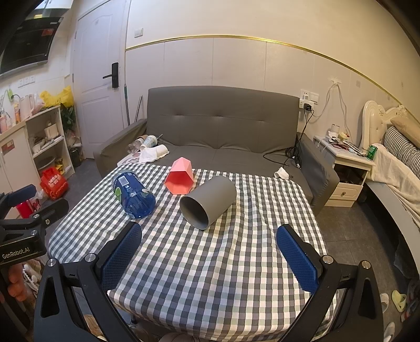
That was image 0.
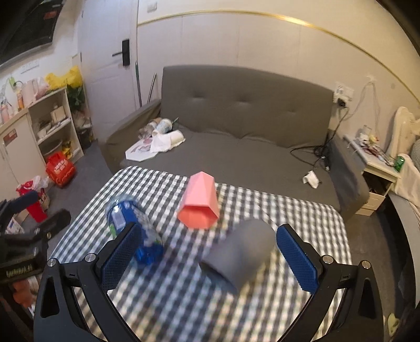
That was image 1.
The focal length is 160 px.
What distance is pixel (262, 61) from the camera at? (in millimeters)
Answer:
It's about 798 mm away.
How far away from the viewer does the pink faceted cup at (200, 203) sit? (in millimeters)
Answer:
Looks like 244 mm.
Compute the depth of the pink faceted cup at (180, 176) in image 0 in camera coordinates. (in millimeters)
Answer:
I'd estimate 372 mm.
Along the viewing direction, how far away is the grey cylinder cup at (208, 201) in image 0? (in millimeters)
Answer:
It's roughly 267 mm from the lens.
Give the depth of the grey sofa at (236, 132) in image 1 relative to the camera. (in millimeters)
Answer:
About 995 mm from the camera.
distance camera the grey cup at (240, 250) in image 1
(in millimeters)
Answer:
Looks like 180 mm.
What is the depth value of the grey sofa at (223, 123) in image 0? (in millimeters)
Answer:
Looks like 1102 mm.
